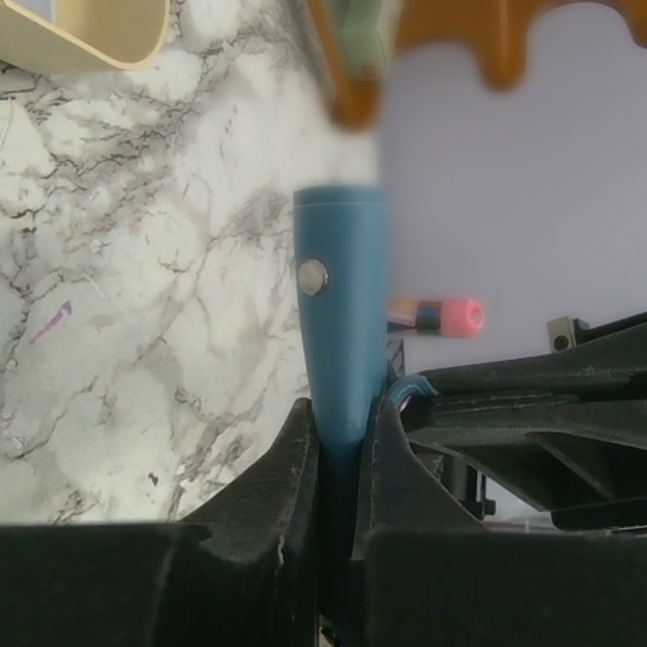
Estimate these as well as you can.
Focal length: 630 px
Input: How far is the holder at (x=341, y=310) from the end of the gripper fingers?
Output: 43 millimetres away.
